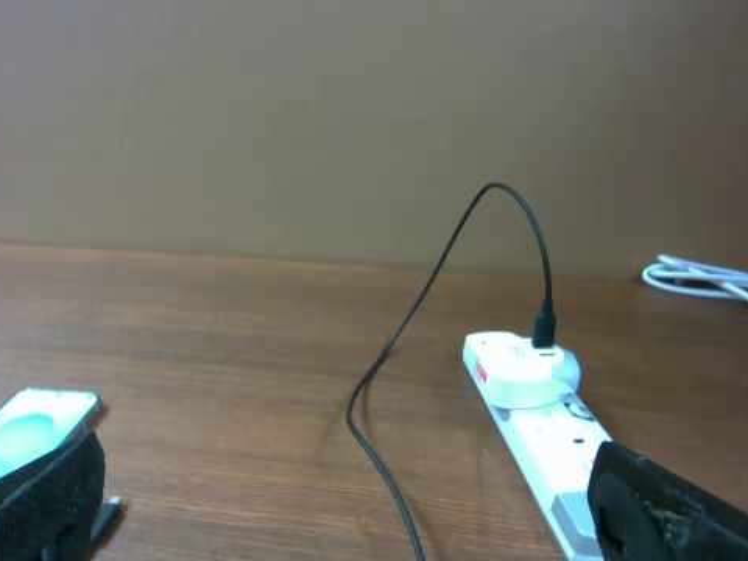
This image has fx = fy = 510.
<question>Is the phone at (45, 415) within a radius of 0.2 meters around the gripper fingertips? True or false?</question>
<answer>false</answer>
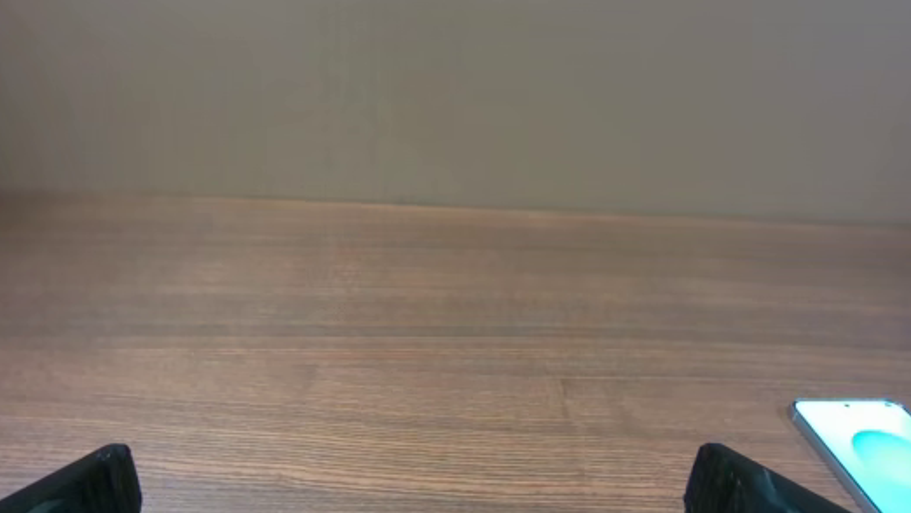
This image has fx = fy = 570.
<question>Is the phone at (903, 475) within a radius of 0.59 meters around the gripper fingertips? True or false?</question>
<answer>true</answer>
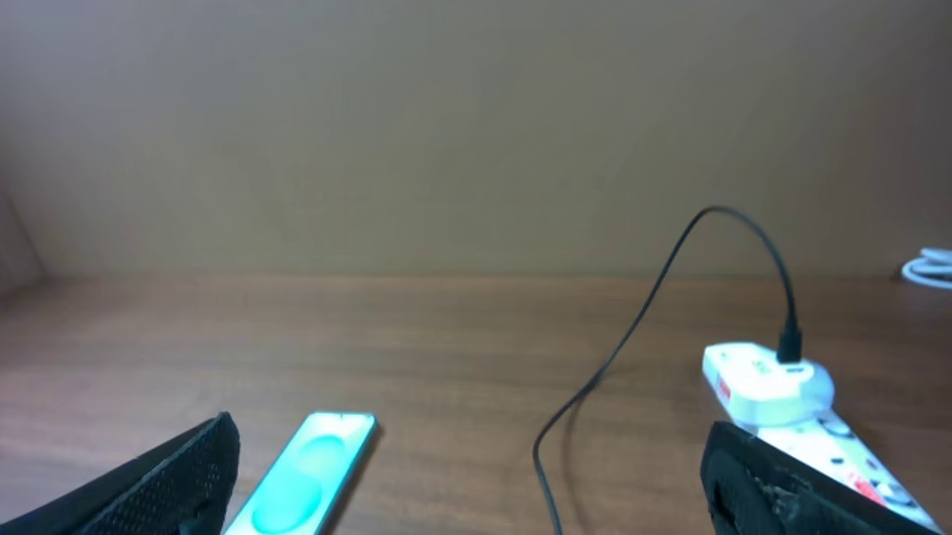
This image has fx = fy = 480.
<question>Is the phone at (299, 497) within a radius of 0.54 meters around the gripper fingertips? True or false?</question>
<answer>true</answer>
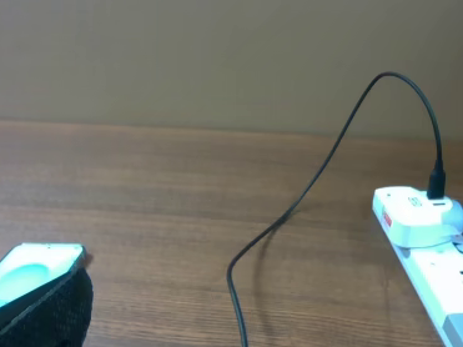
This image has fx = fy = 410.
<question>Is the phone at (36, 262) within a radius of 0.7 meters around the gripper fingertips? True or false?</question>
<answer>true</answer>
